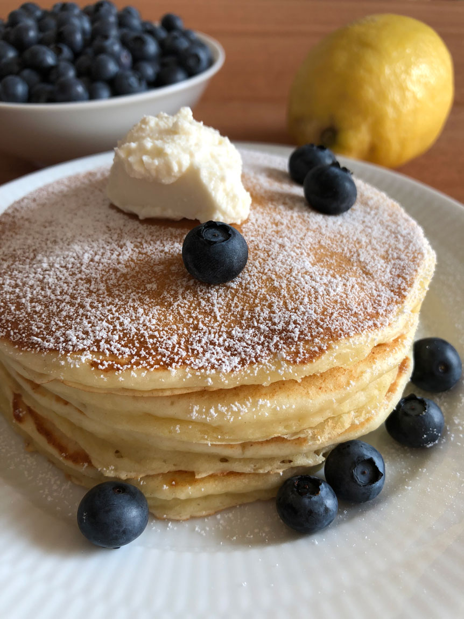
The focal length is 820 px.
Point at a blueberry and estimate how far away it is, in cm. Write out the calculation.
Position in the image: (112, 514)
Edge pixels: (78, 526), (147, 503)
Size in the image = sqrt((147 - 78)**2 + (526 - 503)**2) = 73 px
Actual size ~ 1.7 cm
Depth = focal length * actual size / size in the image = 820 * 1.7 / 73 = 19.1 cm
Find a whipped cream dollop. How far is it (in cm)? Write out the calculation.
Position in the image: (178, 171)
Edge pixels: (115, 155), (248, 194)
Size in the image = sqrt((248 - 115)**2 + (194 - 155)**2) = 139 px
Actual size ~ 3.8 cm
Depth = focal length * actual size / size in the image = 820 * 3.8 / 139 = 22.4 cm
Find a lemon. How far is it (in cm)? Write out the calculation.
Position in the image: (373, 90)
Edge pixels: (288, 122), (451, 61)
Size in the image = sqrt((451 - 288)**2 + (122 - 61)**2) = 174 px
Actual size ~ 6.6 cm
Depth = focal length * actual size / size in the image = 820 * 6.6 / 174 = 31.1 cm
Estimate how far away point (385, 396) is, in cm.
21.8
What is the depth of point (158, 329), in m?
0.197
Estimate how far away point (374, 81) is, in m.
0.301
